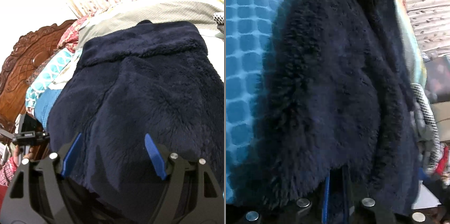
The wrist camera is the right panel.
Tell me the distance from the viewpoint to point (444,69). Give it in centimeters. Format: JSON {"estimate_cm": 138.4}
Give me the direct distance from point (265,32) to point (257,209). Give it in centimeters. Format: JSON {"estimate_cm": 10.0}
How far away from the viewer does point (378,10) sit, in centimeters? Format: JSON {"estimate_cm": 24.8}
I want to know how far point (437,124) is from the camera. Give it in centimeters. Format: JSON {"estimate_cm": 110.9}
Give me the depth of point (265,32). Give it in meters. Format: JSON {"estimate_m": 0.080}
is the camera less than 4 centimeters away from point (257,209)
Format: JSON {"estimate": false}
